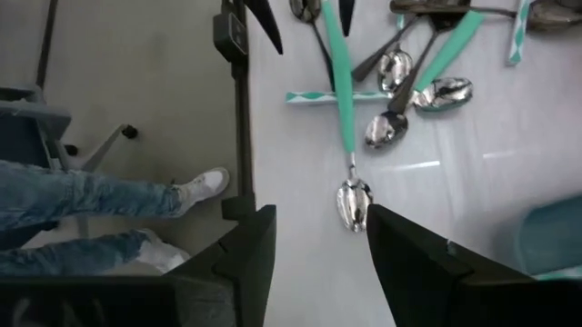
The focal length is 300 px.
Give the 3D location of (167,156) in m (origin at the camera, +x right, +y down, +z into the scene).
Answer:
(-0.587, -0.037, 1.386)

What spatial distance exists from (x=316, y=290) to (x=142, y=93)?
1.523 metres

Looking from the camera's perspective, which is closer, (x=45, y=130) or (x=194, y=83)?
(x=45, y=130)

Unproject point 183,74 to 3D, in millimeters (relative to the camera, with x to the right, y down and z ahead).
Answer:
(-544, -453, 1465)

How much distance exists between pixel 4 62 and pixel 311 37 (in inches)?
97.91

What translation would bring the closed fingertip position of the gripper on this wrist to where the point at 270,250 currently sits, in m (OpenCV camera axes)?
(-0.017, 0.008, -0.020)

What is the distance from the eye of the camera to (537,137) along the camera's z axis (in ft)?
0.959

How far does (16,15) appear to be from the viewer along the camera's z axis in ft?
6.489

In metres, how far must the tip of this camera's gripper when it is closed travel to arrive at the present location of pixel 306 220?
0.229

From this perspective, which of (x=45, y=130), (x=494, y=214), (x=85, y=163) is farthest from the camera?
(x=85, y=163)

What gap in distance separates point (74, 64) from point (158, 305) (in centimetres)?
218.5

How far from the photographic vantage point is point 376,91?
1.134 feet

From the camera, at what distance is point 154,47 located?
5.109ft

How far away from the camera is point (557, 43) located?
0.306 meters

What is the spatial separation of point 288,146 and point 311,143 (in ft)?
0.092

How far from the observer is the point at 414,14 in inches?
13.75

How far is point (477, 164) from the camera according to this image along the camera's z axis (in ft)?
0.988

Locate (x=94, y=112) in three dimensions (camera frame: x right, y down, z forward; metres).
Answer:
(-1.071, -0.284, 1.577)

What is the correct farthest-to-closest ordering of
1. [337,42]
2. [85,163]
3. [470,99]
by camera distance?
[85,163] > [337,42] > [470,99]

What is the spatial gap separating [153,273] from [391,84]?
1.286 metres

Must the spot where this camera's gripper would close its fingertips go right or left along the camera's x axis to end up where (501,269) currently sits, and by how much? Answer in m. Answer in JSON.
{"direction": "right", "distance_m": 0.033}

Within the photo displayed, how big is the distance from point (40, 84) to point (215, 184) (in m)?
1.434

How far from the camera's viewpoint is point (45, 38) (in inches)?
72.18

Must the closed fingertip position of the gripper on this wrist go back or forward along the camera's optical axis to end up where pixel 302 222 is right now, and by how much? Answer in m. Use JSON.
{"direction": "forward", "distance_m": 0.225}

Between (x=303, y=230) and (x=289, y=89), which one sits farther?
(x=289, y=89)

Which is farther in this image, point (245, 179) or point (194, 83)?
point (194, 83)

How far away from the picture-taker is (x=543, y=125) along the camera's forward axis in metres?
0.293
